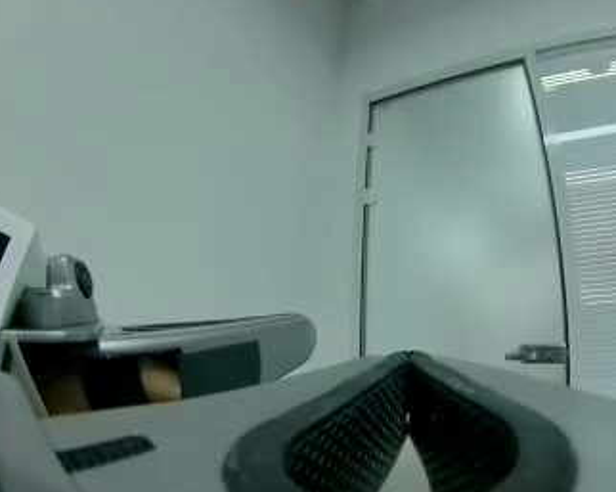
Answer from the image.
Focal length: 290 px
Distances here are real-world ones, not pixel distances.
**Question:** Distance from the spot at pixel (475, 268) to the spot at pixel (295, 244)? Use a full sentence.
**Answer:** The direct distance between the spot at pixel (295, 244) and the spot at pixel (475, 268) works out to 860 millimetres.

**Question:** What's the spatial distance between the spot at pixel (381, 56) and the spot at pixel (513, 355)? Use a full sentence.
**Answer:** The real-world distance between the spot at pixel (381, 56) and the spot at pixel (513, 355) is approximately 1775 millimetres.

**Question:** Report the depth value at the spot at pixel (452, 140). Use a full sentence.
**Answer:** From where the picture was taken, the spot at pixel (452, 140) is about 1146 millimetres away.

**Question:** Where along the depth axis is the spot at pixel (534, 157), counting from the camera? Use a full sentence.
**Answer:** The spot at pixel (534, 157) appears at a camera distance of 867 millimetres.

